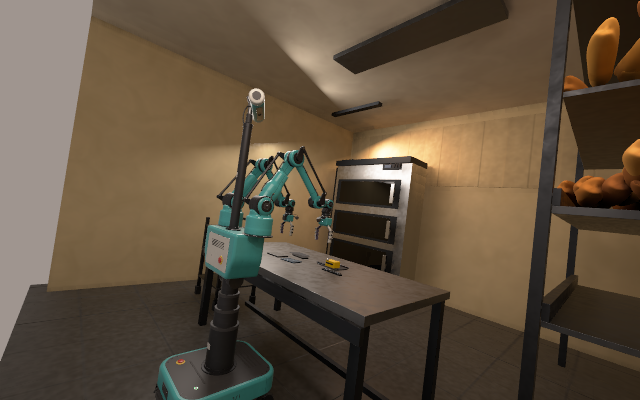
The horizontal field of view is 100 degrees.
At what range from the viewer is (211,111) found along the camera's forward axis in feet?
12.613

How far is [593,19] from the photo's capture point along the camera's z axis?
1.515 meters

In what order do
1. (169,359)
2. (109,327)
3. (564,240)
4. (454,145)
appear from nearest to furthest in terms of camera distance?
(169,359) < (109,327) < (564,240) < (454,145)

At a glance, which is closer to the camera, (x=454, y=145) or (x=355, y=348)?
(x=355, y=348)

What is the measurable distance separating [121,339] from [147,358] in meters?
0.386

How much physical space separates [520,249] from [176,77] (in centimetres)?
506.1

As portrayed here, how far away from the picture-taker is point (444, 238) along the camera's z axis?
426.7 cm

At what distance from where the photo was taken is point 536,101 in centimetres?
355.0

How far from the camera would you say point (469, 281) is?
3.937 meters

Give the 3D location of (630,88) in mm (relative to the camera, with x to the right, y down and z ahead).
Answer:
(1421, -510, 1228)

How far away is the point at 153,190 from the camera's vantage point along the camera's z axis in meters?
3.417

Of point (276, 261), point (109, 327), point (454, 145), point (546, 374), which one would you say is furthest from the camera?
point (454, 145)

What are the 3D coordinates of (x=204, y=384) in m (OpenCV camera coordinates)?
(-0.602, 0.962, 1.399)

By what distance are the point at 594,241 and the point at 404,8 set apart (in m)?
3.293

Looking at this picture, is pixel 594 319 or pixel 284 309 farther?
pixel 284 309

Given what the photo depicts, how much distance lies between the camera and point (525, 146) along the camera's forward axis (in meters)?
3.620

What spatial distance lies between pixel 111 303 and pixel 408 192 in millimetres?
3969

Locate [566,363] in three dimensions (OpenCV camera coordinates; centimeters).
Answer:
(247.8, 164.4, 269.7)

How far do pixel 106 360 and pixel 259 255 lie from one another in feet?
4.723

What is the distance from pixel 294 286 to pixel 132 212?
2779mm

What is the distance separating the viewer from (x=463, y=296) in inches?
156.37

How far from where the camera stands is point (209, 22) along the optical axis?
278.6 centimetres

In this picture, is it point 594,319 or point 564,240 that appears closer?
point 594,319
